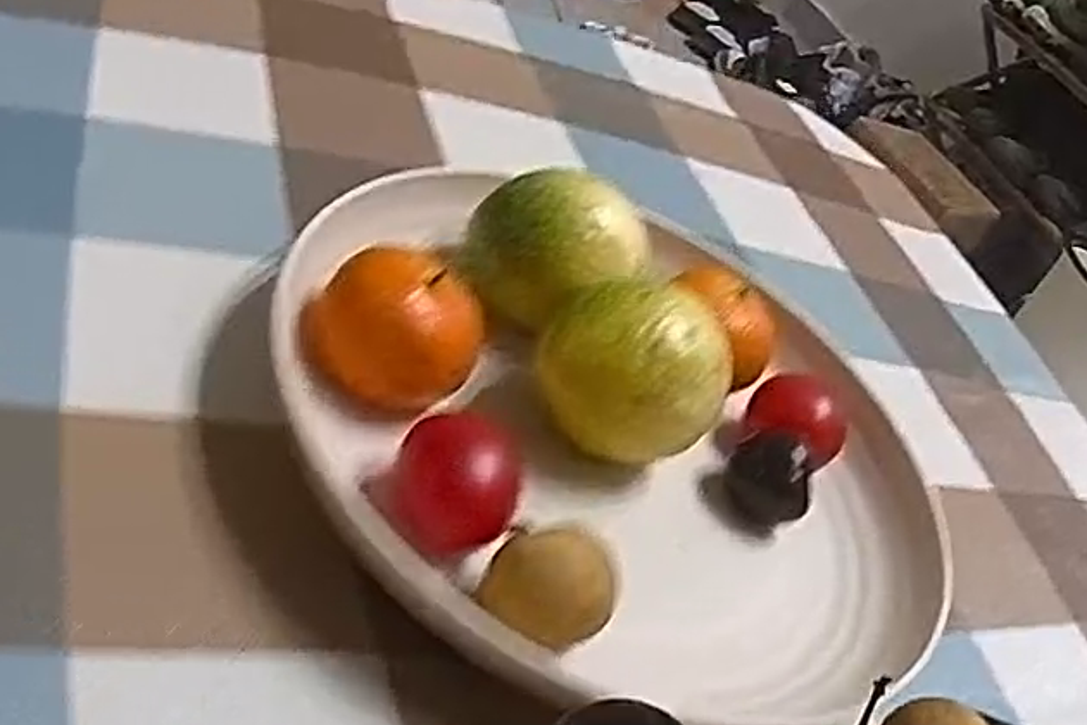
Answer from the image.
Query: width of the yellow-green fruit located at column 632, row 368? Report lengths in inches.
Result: Approx. 2.0 in
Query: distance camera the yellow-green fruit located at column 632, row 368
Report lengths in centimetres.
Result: Approx. 26.2 cm
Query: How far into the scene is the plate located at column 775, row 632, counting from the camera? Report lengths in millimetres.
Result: Approx. 282 mm
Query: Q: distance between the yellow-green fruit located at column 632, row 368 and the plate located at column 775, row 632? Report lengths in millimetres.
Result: Approx. 81 mm
